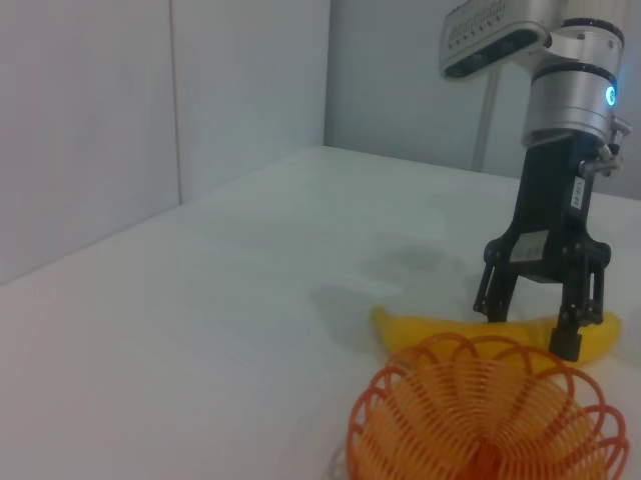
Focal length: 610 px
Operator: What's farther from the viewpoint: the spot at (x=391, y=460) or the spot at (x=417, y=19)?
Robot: The spot at (x=417, y=19)
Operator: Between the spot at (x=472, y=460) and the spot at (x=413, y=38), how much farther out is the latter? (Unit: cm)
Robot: Approximately 54.9 cm
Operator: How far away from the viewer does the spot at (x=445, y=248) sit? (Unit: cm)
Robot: Approximately 61.8 cm
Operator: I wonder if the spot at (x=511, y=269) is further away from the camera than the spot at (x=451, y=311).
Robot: No
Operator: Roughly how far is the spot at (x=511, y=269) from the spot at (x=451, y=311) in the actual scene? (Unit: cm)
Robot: Approximately 8.7 cm
